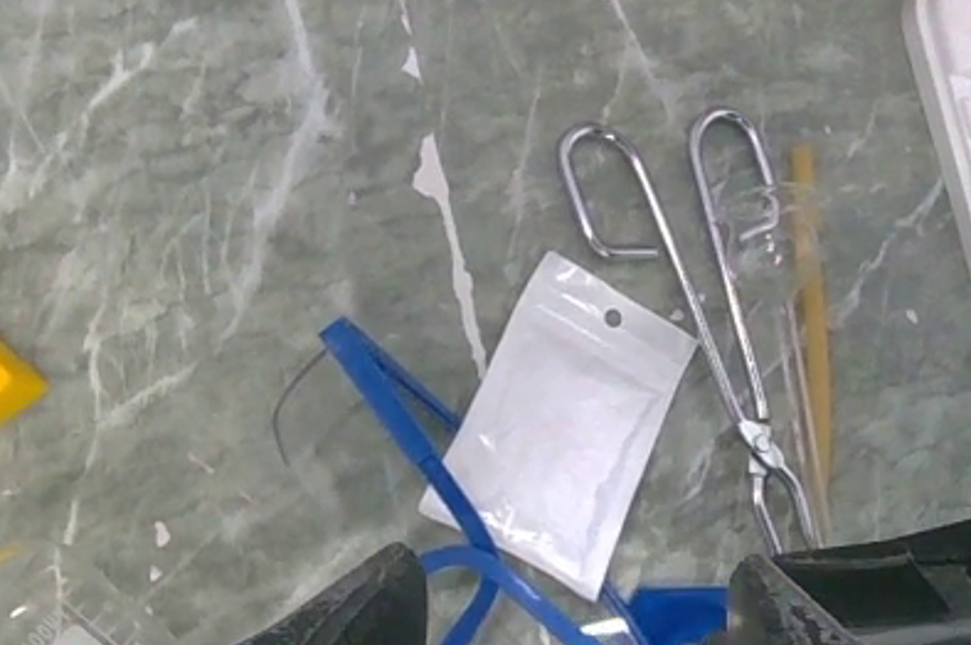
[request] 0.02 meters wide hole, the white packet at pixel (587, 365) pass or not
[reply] No
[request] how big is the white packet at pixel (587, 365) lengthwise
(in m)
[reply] About 0.09 meters
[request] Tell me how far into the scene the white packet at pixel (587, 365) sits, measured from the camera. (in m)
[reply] About 0.34 meters
